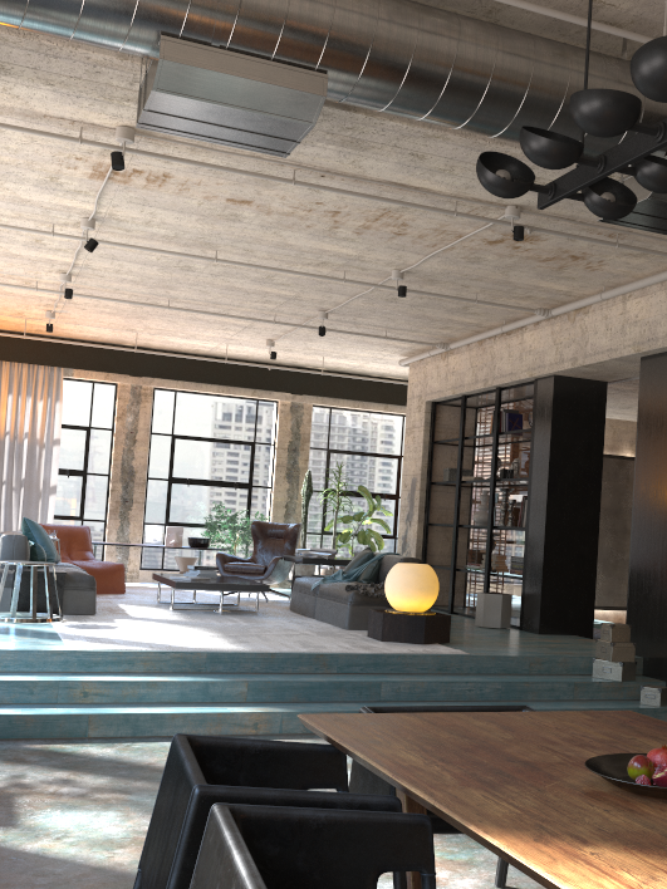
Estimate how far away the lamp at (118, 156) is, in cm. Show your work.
Edge pixels: (126, 125), (118, 171)
Physical size ≈ 28.2 cm
Apparent size = √((126 - 118)² + (171 - 125)²) = 47 px
Focal length ≈ 1110 px
Depth = focal length · physical size / apparent size = 1110 · 28.2 / 47 = 666.0 cm
